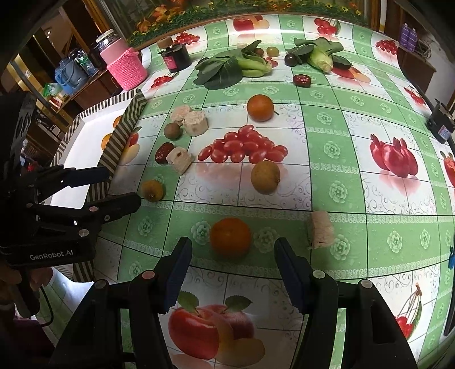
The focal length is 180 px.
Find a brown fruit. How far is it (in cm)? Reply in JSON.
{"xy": [265, 176], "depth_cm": 14.0}
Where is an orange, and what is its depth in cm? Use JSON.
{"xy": [230, 236], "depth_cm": 12.4}
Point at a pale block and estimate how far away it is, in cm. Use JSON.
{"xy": [320, 233], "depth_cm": 11.3}
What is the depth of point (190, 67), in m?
0.303
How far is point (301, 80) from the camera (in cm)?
19.5
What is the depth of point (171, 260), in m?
0.085
